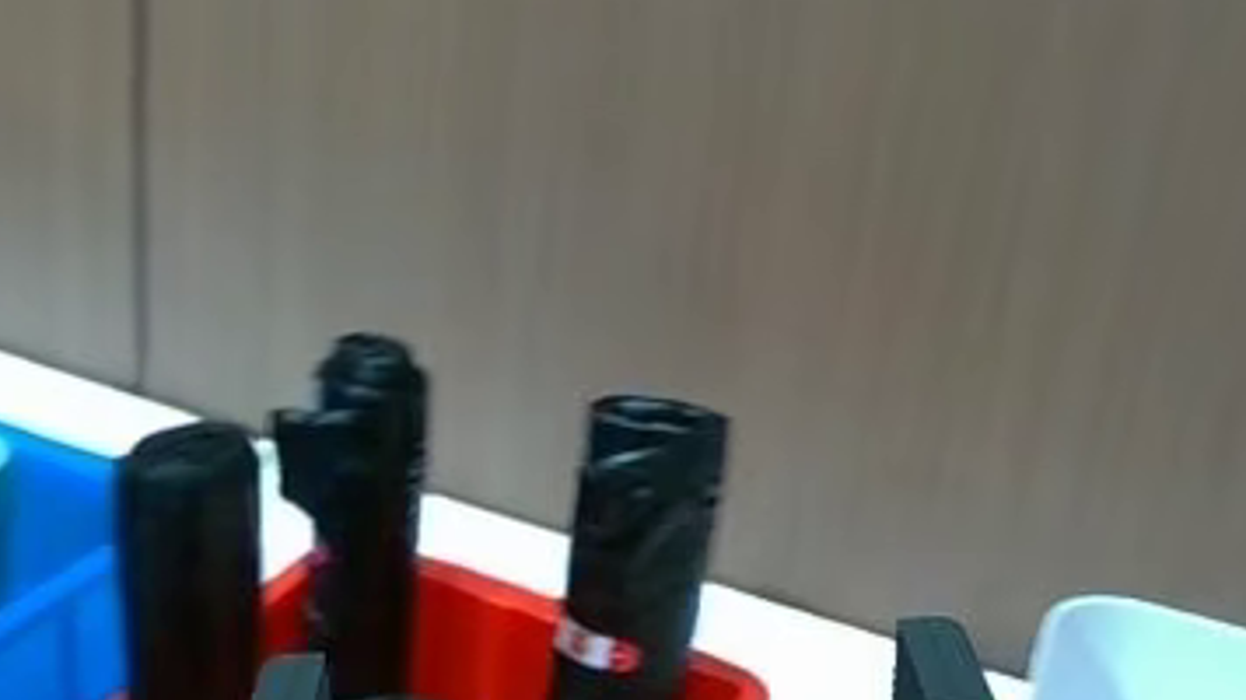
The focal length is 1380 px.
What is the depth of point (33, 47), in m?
0.74
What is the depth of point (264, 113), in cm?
68.9
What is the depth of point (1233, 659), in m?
0.43
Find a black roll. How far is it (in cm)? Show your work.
Position in the image: (652, 470)
Edge pixels: (559, 640), (683, 660)
Apparent size = √((683 − 559)² + (660 − 640)²) = 126 px
Actual size ≈ 4.0 cm
Distance = focal length × actual size / apparent size = 1380 × 4.0 / 126 = 43.8 cm
